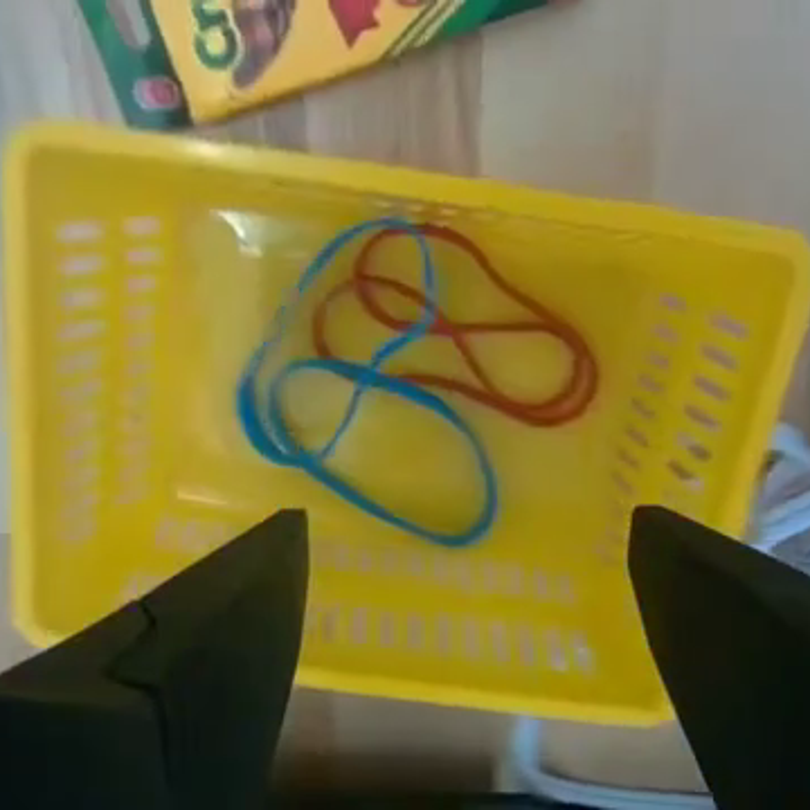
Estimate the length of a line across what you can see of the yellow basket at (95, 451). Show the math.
Physical span ≈ 15.4 cm
Edges: (7, 377), (755, 486)
Apparent span = √((755 − 7)² + (486 − 377)²) = 756 px
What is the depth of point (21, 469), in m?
0.151
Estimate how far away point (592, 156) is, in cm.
18.3
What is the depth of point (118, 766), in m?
0.051
